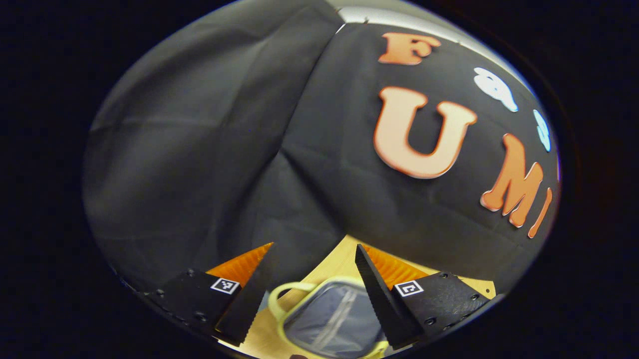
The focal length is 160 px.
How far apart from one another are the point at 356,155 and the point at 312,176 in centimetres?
20.9

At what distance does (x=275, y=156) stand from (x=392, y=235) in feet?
2.061

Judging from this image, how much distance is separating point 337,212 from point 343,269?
284 millimetres

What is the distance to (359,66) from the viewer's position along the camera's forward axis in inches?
17.70

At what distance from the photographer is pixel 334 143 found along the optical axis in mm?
589

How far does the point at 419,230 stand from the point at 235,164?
756 millimetres

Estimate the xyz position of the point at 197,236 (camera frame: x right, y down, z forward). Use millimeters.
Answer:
(-479, 241, 463)

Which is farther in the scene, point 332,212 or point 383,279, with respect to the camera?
point 332,212

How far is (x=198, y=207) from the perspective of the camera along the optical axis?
0.443 m

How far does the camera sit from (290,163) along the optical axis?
680mm

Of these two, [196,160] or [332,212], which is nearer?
[196,160]

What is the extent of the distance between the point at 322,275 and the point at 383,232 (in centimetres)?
33.5

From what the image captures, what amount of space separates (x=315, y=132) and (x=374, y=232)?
1.772 feet

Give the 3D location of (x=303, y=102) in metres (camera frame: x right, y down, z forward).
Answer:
(-0.063, -0.384, 0.601)

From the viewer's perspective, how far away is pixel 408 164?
47.4cm

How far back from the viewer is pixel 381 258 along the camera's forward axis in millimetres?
112

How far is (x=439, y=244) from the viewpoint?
471 mm

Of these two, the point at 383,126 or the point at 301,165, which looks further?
the point at 301,165

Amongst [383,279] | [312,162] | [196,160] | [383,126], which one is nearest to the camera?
[383,279]

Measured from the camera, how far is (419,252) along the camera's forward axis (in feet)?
1.758

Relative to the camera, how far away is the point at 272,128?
0.583 m

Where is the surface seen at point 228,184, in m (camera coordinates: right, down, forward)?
(-0.334, 0.010, 0.525)

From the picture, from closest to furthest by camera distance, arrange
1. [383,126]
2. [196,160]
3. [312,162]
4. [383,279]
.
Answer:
1. [383,279]
2. [196,160]
3. [383,126]
4. [312,162]
